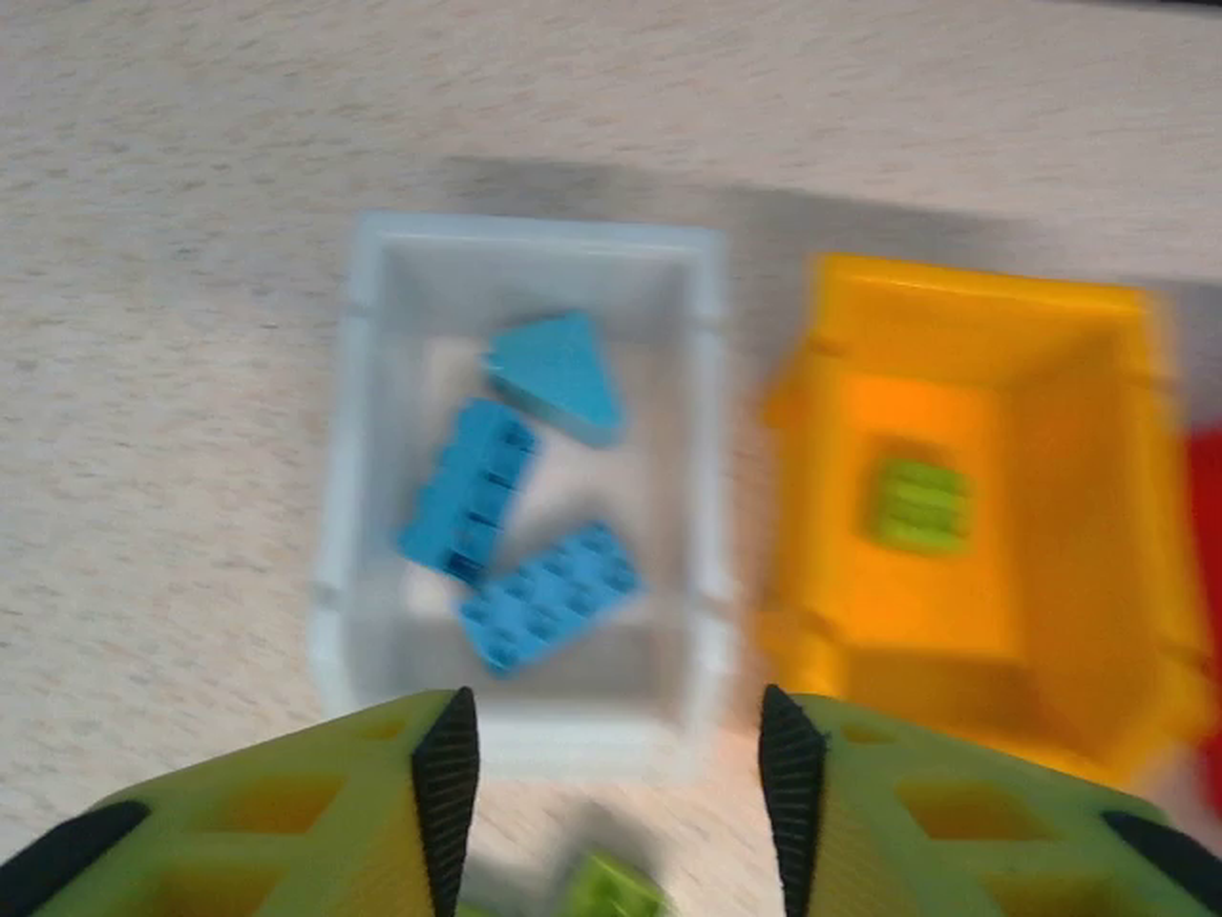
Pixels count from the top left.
<question>What distance is there between the yellow-orange bin at (1070,497) and the white-grey bin at (535,239)?</question>
<answer>roughly 8.4 in</answer>
<question>What's the end-to-end length of the white-grey bin at (535,239)?</question>
<answer>roughly 7.2 in</answer>
<question>Please work out how wide the white-grey bin at (535,239) is.</question>
<answer>roughly 4.7 in</answer>
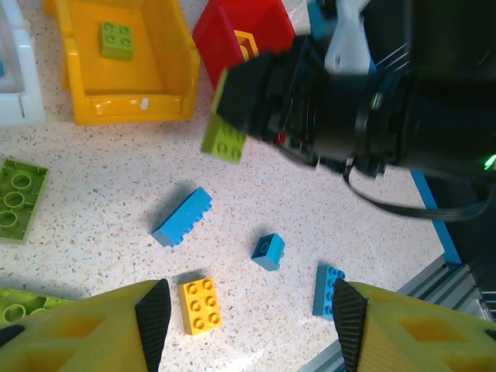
<question>What distance is there between the red rectangular plastic bin at (213,32) and the yellow-orange rectangular plastic bin at (128,108)?</question>
<answer>roughly 6.2 in</answer>
<question>What's the end-to-end length of the blue studded plastic brick at (182,218)?</question>
<answer>roughly 2.7 in</answer>
<question>Please work out how wide the blue studded plastic brick at (182,218) is.</question>
<answer>roughly 0.9 in</answer>
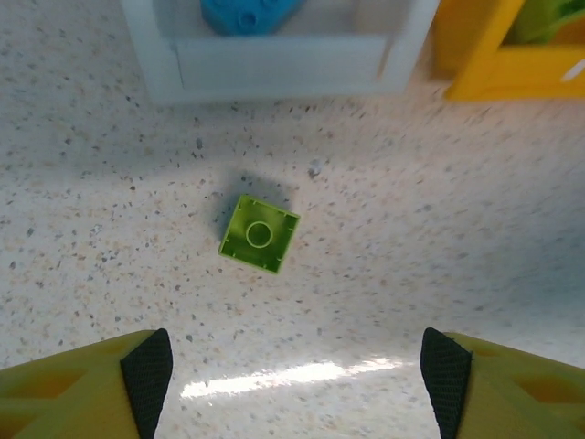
<question>Please work out how wide the green lego is.</question>
<answer>roughly 1.2 in</answer>
